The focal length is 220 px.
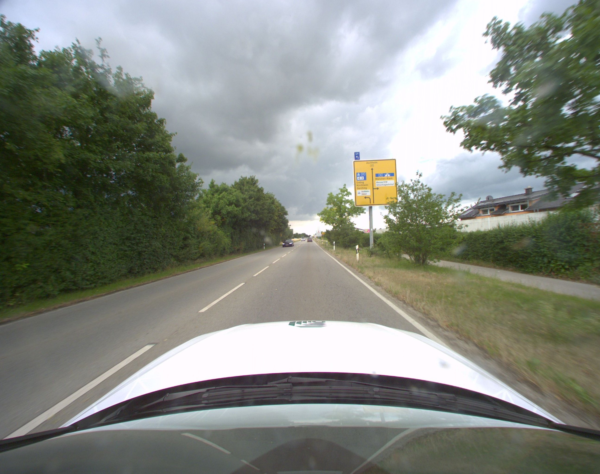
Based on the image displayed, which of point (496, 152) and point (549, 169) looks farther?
point (549, 169)

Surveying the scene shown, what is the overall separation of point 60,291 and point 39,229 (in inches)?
75.1

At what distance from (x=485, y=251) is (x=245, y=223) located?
20758mm

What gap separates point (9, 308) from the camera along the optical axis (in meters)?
5.79

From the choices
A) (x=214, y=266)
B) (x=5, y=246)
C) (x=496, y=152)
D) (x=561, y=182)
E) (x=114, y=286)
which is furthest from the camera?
(x=214, y=266)

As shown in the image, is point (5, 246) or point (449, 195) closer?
point (5, 246)

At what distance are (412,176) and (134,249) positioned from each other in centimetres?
1190

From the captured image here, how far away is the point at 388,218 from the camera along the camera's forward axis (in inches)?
360

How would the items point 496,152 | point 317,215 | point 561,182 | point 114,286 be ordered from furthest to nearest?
point 317,215 > point 114,286 > point 561,182 > point 496,152

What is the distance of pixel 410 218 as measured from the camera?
31.4 feet

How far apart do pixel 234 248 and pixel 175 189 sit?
12.4m

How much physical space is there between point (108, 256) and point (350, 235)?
1876 cm

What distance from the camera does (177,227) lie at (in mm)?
13482

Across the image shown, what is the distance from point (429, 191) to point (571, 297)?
545cm

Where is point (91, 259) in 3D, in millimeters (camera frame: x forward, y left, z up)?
(8024, 7599, -823)

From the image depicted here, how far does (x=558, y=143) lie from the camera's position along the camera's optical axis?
299 cm

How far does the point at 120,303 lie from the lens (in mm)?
6100

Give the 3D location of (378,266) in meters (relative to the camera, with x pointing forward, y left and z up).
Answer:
(9.81, -3.25, -1.35)

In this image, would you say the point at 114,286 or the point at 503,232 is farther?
the point at 503,232

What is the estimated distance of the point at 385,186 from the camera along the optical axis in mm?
17480

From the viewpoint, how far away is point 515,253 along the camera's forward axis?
397 inches

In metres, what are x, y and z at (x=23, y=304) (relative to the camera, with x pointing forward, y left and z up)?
(6.10, 7.62, -1.86)

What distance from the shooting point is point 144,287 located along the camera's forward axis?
27.7ft
